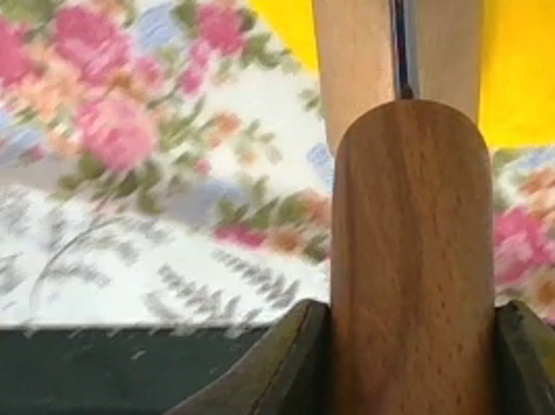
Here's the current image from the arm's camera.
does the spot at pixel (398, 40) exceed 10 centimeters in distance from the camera Yes.
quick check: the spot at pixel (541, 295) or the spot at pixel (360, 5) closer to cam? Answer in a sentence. Measured from the camera, the closer of the spot at pixel (541, 295) and the spot at pixel (360, 5) is the spot at pixel (360, 5).
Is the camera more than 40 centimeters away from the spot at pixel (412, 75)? No.
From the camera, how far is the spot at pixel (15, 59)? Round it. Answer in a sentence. The spot at pixel (15, 59) sits 34 centimeters from the camera.
